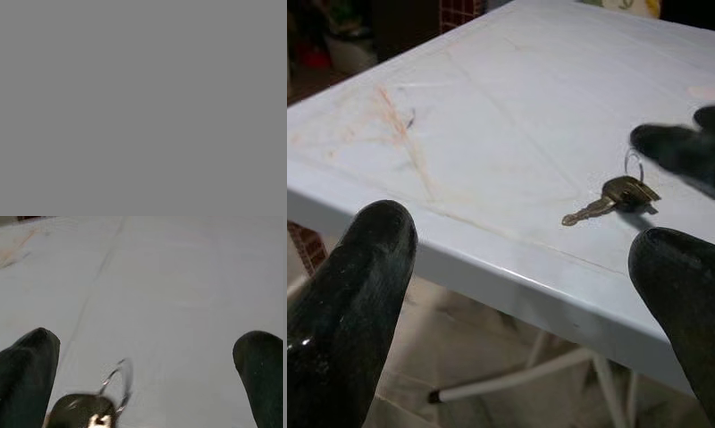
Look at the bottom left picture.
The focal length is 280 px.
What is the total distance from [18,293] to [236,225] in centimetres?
29.3

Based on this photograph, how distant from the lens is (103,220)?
38.3 centimetres

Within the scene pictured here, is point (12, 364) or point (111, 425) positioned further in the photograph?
point (111, 425)

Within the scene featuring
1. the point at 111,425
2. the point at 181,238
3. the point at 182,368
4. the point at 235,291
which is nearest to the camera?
the point at 111,425

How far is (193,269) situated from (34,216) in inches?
22.63

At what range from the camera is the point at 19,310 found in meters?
0.221

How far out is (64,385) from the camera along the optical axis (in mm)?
162

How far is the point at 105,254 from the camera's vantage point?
0.993ft

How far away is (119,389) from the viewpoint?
6.36 inches

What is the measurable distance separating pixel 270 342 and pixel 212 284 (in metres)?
0.174

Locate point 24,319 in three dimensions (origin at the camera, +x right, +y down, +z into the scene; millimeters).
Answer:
(-92, -2, 211)

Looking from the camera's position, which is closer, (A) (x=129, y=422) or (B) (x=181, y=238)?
(A) (x=129, y=422)

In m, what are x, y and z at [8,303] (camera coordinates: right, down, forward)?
(-0.113, -0.016, 0.228)

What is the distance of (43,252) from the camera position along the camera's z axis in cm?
30.4

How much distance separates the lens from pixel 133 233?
1.149 feet

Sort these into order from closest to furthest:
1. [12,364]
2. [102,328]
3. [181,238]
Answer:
1. [12,364]
2. [102,328]
3. [181,238]

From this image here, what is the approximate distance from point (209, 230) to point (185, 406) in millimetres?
270

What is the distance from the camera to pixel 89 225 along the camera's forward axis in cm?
36.8

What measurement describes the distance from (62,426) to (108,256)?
0.208 m

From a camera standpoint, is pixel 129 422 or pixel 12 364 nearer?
pixel 12 364

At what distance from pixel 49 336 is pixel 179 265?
21.3 cm

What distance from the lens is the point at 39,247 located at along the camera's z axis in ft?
1.029

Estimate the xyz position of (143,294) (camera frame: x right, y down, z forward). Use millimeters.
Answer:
(1, -24, 243)
